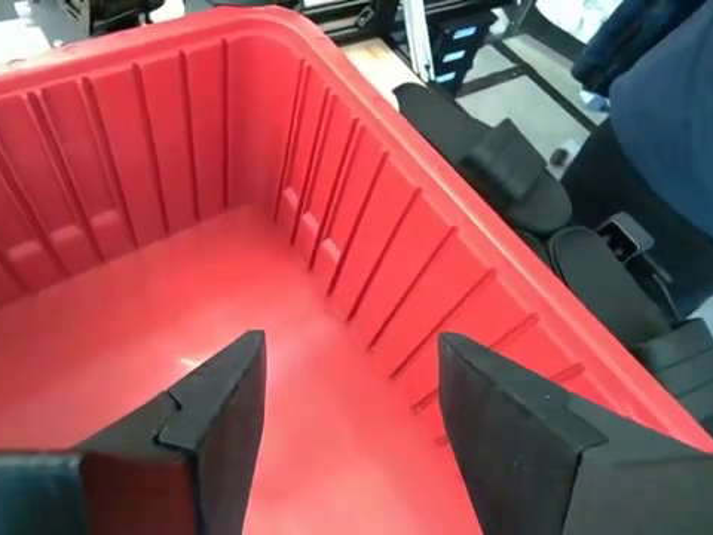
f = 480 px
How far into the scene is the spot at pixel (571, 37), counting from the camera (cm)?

Depth: 280.4 cm.

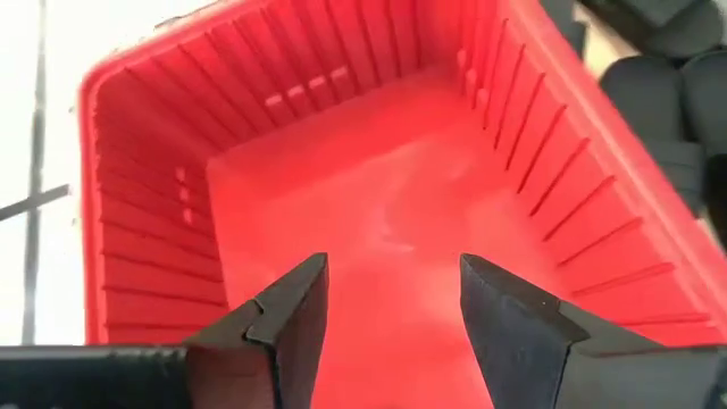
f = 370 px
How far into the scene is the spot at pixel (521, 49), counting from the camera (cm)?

Depth: 30.4 cm.

